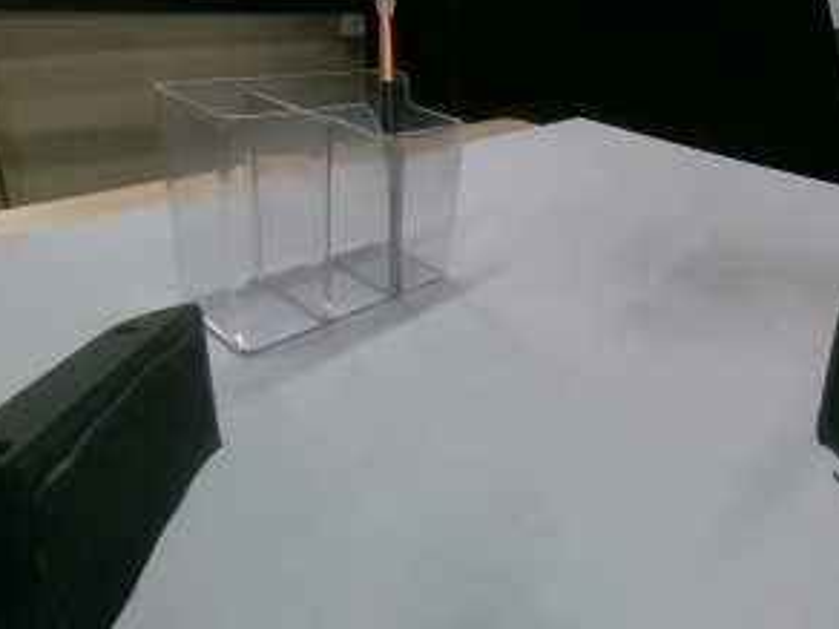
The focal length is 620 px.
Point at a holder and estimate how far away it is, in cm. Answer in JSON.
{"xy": [314, 199], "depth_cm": 25.0}
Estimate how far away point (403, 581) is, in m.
0.174
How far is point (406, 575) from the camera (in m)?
0.175
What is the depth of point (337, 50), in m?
1.794
